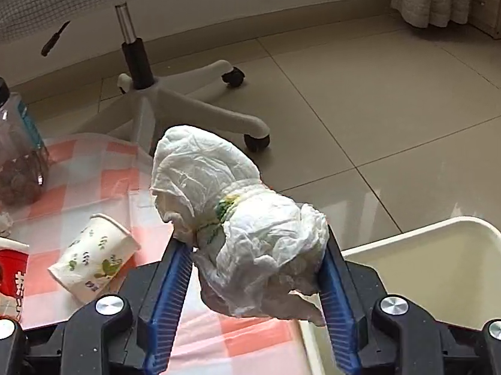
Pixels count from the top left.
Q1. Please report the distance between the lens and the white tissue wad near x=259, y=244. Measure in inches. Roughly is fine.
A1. 4 inches

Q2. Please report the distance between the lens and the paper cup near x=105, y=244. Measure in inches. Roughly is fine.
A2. 12 inches

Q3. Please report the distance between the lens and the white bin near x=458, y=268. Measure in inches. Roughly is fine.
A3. 14 inches

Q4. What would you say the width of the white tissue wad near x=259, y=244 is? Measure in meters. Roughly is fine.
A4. 0.05 meters

